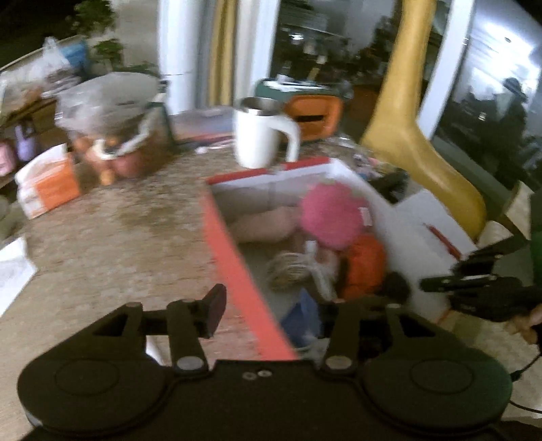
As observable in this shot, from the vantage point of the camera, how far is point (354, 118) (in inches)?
98.61

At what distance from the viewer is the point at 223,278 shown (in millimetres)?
334

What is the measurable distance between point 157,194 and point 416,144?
3.088ft

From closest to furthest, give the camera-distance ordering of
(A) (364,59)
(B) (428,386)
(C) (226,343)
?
(B) (428,386) → (C) (226,343) → (A) (364,59)

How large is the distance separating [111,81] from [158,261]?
31.7cm

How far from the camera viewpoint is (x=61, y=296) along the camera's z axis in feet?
0.871

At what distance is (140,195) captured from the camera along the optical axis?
1.396 ft

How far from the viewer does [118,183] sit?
17.40 inches

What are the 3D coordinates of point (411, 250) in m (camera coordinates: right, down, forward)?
(0.189, 0.026, 0.290)

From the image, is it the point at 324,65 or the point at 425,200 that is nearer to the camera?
the point at 425,200

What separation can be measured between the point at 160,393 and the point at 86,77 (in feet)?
6.305

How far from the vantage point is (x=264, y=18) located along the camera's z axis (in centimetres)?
118.6

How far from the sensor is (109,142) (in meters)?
0.397

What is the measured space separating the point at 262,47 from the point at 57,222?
62.41 inches

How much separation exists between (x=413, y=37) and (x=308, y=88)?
1.975 ft

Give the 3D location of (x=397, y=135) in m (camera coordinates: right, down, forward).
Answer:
(0.525, -0.380, 0.862)

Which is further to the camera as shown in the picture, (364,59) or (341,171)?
(364,59)

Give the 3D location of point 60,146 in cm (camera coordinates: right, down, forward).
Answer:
(-40.6, -16.5, 35.1)

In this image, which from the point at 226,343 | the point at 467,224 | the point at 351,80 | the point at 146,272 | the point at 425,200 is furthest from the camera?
the point at 351,80

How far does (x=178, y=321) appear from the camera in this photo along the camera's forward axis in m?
0.082

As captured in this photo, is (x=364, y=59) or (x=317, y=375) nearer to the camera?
(x=317, y=375)

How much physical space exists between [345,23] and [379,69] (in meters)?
0.848

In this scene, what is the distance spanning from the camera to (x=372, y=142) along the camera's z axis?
0.963 meters
